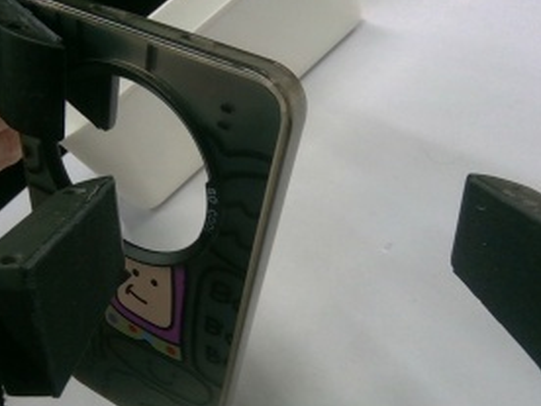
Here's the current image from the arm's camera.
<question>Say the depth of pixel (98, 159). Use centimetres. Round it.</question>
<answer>30 centimetres.</answer>
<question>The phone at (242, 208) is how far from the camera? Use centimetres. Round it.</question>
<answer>It's about 10 centimetres away.</answer>
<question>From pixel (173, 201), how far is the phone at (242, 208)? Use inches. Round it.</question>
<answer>About 10 inches, straight-line.</answer>
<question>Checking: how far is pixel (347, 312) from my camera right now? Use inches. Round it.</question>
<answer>Its depth is about 9 inches.</answer>
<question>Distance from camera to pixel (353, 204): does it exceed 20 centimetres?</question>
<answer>yes</answer>
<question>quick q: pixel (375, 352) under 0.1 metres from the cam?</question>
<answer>no</answer>
